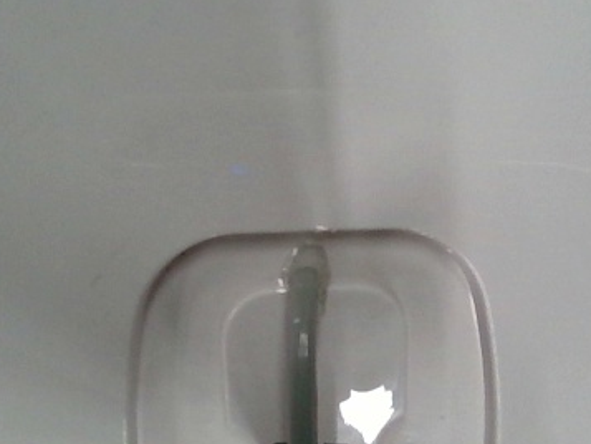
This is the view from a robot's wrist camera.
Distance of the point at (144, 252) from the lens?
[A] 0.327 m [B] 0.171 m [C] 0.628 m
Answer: B
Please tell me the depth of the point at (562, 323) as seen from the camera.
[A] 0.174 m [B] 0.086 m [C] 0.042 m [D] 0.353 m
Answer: A
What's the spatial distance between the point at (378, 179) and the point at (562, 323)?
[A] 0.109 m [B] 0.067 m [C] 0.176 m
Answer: B
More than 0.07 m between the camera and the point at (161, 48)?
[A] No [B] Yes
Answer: B
